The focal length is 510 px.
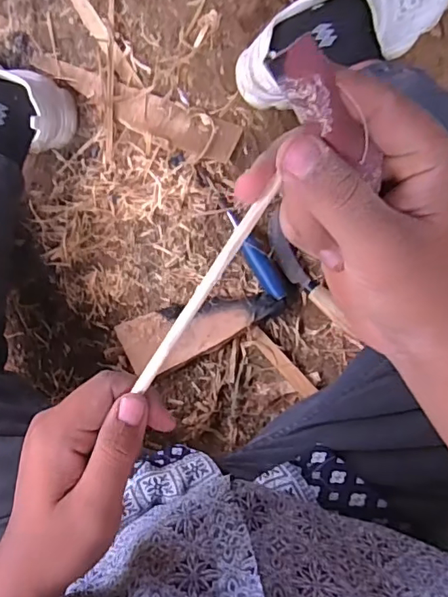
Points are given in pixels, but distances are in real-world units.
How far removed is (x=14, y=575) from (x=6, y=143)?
56.9 centimetres

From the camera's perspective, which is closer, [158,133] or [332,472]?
[332,472]

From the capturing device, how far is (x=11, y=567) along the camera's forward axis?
25.2 cm

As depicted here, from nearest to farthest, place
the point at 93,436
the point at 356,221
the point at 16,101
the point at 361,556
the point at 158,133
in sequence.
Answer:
the point at 356,221 → the point at 93,436 → the point at 361,556 → the point at 16,101 → the point at 158,133

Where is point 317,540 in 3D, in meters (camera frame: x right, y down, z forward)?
(0.062, 0.166, 0.344)

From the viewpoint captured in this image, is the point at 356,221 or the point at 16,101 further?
the point at 16,101

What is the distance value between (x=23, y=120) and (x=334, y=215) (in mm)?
570

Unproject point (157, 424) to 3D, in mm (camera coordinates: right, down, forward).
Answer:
(-37, 71, 272)

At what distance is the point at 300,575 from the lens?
31.5 cm

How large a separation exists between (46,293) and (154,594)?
19.72 inches

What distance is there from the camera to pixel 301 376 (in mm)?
655

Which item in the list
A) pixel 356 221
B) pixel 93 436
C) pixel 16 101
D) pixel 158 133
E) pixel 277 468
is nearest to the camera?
pixel 356 221

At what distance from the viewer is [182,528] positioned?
0.342 meters

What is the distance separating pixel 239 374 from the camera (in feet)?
2.182

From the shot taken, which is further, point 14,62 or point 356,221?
point 14,62

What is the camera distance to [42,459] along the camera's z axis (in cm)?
24.5

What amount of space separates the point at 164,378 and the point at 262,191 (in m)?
0.475

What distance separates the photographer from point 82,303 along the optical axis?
2.255ft

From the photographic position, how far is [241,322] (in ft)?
2.155

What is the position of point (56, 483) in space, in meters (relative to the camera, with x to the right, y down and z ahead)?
(-0.086, 0.095, 0.242)

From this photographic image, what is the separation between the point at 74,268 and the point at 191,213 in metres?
0.179

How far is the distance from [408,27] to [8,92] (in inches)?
19.80

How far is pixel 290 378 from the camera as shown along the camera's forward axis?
2.167ft
